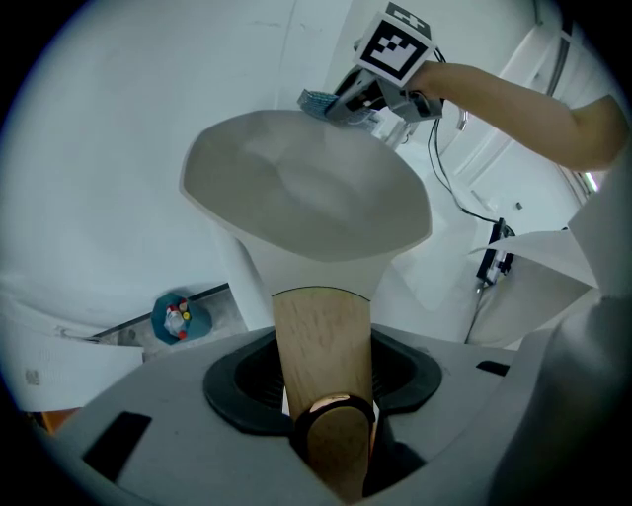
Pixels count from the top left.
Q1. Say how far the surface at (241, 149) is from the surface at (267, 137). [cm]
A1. Estimated: 5.9cm.

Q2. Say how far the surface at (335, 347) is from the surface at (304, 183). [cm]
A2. Estimated: 24.5cm.

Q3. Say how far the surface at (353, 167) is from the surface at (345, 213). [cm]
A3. Estimated: 10.0cm.

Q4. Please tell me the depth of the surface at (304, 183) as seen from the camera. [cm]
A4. That's 24.6cm.

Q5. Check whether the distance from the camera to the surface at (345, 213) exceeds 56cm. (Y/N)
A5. N.

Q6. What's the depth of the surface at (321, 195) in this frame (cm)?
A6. 24.5cm.

